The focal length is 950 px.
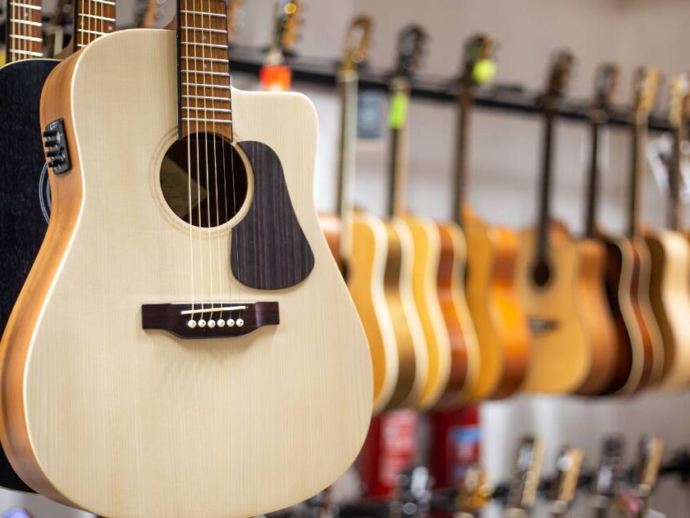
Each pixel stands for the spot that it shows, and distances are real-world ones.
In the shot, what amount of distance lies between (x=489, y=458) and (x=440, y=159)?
1078 mm

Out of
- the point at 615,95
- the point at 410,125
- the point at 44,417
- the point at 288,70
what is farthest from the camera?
the point at 615,95

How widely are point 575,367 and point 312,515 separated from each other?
863 mm

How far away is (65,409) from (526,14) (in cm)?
283

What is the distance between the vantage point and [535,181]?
3552 mm

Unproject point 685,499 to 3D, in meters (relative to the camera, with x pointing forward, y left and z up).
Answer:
(3.72, -1.34, -0.95)

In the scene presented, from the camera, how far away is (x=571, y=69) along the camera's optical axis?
2.93 m

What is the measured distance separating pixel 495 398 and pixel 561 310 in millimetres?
357

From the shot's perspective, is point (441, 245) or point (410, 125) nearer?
point (441, 245)

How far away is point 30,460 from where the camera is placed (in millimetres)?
1065

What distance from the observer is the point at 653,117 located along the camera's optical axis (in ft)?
10.9

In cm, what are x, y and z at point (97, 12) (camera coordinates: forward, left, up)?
(135, 35, 35)

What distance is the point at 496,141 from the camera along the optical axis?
3421 mm

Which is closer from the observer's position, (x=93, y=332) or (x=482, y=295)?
(x=93, y=332)

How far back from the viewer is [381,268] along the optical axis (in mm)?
2420

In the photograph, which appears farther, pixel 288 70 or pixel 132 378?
pixel 288 70

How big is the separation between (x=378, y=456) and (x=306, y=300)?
177 centimetres

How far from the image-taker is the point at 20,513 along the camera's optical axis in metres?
1.92

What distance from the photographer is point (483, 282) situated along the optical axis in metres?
2.64

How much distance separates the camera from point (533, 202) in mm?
3540

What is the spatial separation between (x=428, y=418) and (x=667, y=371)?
0.78 meters

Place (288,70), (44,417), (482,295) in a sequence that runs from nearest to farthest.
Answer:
(44,417) < (288,70) < (482,295)

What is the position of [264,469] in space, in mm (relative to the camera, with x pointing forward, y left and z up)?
(1192, 101, -263)
